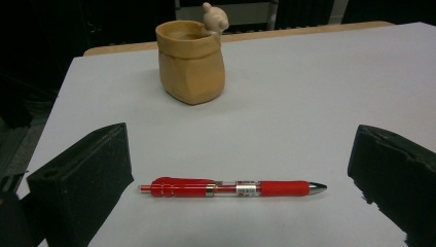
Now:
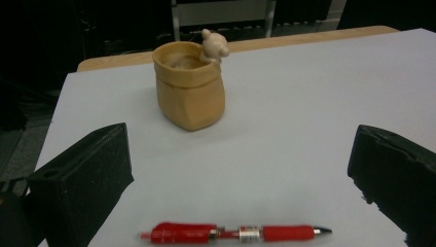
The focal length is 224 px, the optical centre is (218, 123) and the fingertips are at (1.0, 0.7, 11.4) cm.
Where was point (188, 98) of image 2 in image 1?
[189, 69]
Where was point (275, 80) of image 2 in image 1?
[274, 64]
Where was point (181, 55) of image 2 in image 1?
[183, 33]
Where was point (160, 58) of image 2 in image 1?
[164, 33]
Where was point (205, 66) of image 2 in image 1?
[206, 38]
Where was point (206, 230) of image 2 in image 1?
[203, 183]
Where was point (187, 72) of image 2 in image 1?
[188, 42]
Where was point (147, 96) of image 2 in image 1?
[150, 76]
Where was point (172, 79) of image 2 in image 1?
[174, 50]
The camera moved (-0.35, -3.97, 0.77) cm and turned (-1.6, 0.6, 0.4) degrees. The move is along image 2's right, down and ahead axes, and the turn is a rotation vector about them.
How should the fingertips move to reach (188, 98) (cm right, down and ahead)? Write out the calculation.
In image 1: (189, 69)
Lens distortion: small
With the camera's turn undone = (189, 69) rotated by (1.6, -0.6, -0.4) degrees = (186, 62)
Disparity in y = 62 - 98 = -36 px
Pixels from centre = 62 - 123 = -61 px
Depth = (focal length × move down - pixels from centre × move ahead) / disparity = (224 × (-3.97) - (-61) × 0.77) / (-36) = (-889.28 - (-46.97)) / (-36) = -842.31 / (-36) = 23.4 cm
Right of the camera = (x - centre x) × depth / focal length = (188 - 218) × 23.4 / 224 = -3.1 cm
Down from the camera = (y - centre y) × depth / focal length = (98 - 123) × 23.4 / 224 = -2.6 cm
Offset = (right, down, depth) - fingertips = (-3.1, -2.6, 23.4) - (1.0, 0.7, 11.4) = (-4.1, -3.3, 12.0) cm
If I closed now, would that point be between the fingertips? no
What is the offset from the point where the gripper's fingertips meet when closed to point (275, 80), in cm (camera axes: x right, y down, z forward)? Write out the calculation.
In image 1: (274, 64)
Lens distortion: small
With the camera's turn undone = (274, 64) rotated by (1.6, -0.6, -0.4) degrees = (272, 57)
Disparity in y = 57 - 80 = -23 px
Pixels from centre = 57 - 123 = -66 px
Depth = (focal length × move down - pixels from centre × move ahead) / disparity = (224 × (-3.97) - (-66) × 0.77) / (-23) = (-889.28 - (-50.82)) / (-23) = -838.46 / (-23) = 36.5 cm
Right of the camera = (x - centre x) × depth / focal length = (275 - 218) × 36.5 / 224 = 9.3 cm
Down from the camera = (y - centre y) × depth / focal length = (80 - 123) × 36.5 / 224 = -7.0 cm
Offset = (right, down, depth) - fingertips = (9.3, -7.0, 36.5) - (1.0, 0.7, 11.4) = (8.3, -7.7, 25.1) cm
If I closed now, would that point be between the fingertips? no
